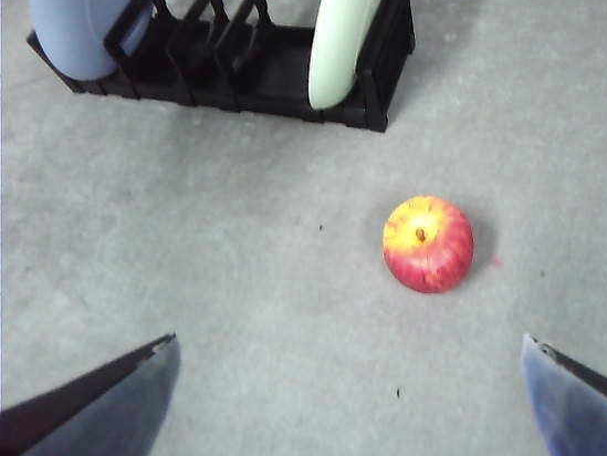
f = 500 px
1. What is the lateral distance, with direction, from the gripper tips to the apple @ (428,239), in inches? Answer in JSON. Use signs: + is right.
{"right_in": 1.9}
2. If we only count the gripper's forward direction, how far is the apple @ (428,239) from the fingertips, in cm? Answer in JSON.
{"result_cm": 23.0}
